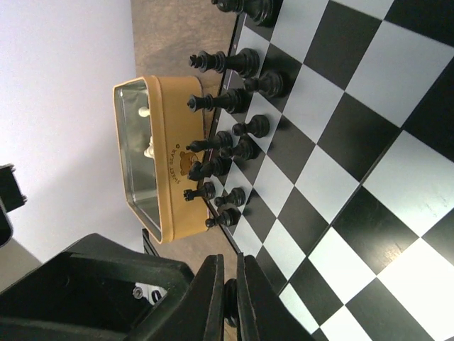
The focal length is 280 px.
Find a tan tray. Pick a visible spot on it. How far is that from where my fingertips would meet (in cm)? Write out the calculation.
Where the fingertips would meet: pixel (230, 270), depth ≈ 9.5 cm
Tan tray: pixel (170, 142), depth ≈ 28.2 cm
Ahead = object depth - fingertip depth = 28.2 - 9.5 = 18.7 cm
Right of the fingertips ≈ -5.8 cm
Down from the fingertips ≈ -6.3 cm
Straight-line distance = sqrt(ahead^2 + right^2 + down^2) = sqrt(18.7^2 + (-5.8)^2 + (-6.3)^2) = 20.6 cm
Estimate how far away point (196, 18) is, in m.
0.278
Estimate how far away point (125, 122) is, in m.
0.426
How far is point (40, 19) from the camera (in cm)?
45.6
